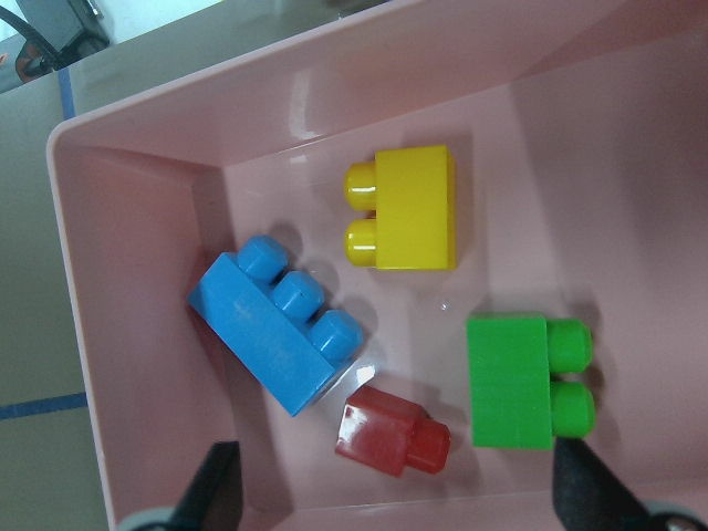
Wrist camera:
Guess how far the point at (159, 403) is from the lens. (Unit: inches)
About 10.7 in from the camera.

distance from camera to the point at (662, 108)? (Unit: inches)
Maybe 10.0 in.

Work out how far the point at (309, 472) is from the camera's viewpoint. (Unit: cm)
The depth is 31.4 cm.

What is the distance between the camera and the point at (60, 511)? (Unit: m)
0.375 m, roughly.

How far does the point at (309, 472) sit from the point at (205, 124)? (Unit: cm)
~21.2 cm

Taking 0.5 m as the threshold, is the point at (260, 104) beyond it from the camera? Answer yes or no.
No

